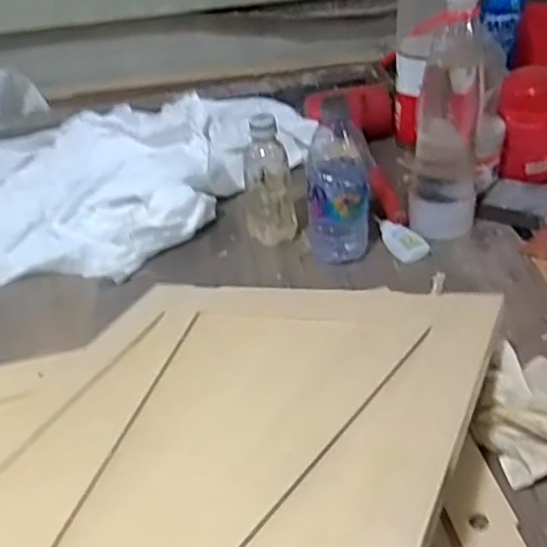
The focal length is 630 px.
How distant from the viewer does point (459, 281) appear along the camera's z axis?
0.729 metres

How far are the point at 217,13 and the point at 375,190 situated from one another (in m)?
0.620

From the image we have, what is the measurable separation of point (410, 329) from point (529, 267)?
26.7 centimetres

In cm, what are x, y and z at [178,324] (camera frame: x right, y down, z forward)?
(-9.4, 5.1, 63.2)

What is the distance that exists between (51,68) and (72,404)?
0.902 meters

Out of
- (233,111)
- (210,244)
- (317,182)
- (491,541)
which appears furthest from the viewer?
(233,111)

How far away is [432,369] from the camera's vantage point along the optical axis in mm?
473

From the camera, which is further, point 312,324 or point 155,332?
point 155,332

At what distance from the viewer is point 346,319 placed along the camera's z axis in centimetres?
56.9

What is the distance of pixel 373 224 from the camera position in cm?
79.3

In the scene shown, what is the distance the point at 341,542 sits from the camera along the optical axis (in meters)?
0.355

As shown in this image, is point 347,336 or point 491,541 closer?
point 491,541

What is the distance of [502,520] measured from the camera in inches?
18.37

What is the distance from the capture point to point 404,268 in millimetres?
740

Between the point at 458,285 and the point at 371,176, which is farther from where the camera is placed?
the point at 371,176

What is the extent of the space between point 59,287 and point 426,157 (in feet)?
1.508

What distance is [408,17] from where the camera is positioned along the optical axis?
31.76 inches

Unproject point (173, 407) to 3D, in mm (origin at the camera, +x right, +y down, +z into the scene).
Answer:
(-79, 106, 497)

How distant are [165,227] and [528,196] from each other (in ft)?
1.475

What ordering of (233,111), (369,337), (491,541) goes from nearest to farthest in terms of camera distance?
(491,541), (369,337), (233,111)

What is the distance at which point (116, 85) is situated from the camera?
48.38 inches

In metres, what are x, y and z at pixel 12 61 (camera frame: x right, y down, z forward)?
(-0.512, -0.414, 1.262)

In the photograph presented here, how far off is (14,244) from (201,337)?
35.1 centimetres
